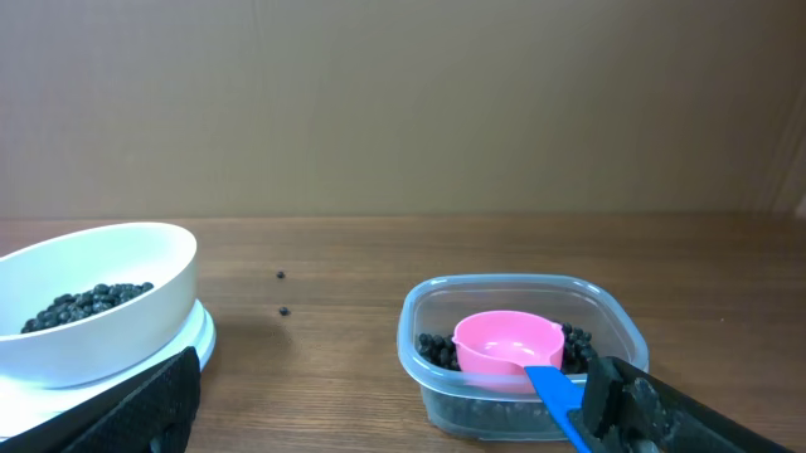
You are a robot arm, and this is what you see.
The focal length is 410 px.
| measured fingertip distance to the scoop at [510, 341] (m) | 0.22 |
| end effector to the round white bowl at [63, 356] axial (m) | 0.13 |
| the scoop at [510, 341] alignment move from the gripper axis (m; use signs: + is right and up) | [0.08, -0.13] |
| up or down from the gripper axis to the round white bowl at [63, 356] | down |
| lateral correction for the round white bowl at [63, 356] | left |
